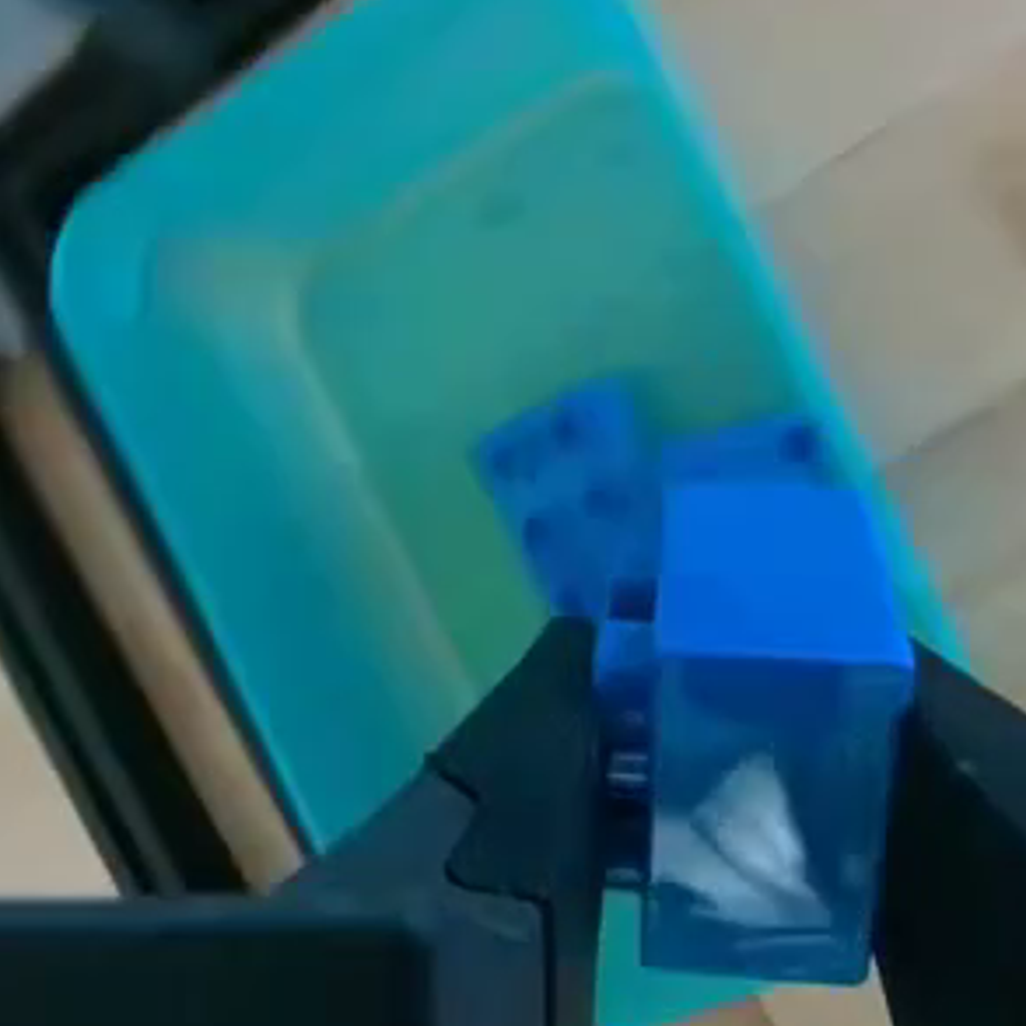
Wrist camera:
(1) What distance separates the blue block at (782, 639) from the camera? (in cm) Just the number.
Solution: 8.5
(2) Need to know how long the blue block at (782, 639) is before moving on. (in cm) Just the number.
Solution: 4.3
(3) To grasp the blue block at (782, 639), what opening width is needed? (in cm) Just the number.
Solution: 1.8
